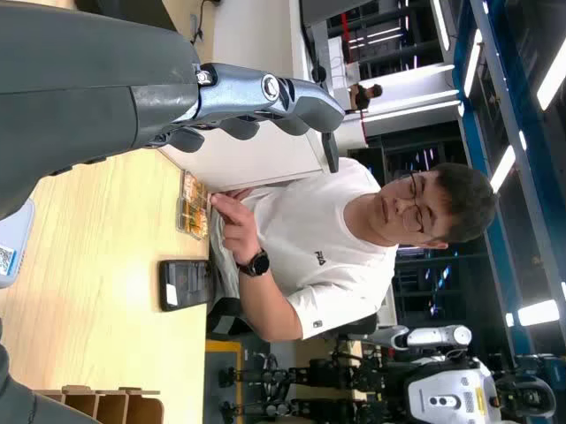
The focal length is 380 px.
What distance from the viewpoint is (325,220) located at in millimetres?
838

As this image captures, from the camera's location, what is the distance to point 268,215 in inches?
34.46

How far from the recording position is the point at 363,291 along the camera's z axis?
810mm

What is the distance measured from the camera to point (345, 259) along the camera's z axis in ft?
2.70

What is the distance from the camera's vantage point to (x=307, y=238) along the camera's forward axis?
84.1 centimetres

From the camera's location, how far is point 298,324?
752 mm

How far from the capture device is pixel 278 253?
845 mm
